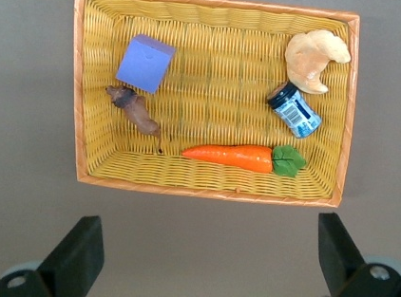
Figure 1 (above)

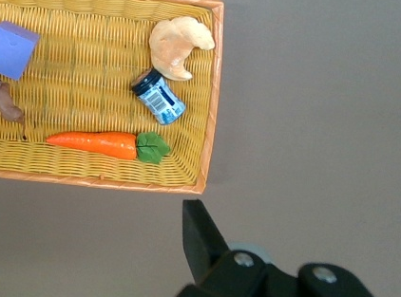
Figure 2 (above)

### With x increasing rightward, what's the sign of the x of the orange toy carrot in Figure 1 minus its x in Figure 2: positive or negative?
Positive.

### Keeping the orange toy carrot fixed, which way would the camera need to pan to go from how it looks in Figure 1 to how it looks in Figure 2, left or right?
Right.

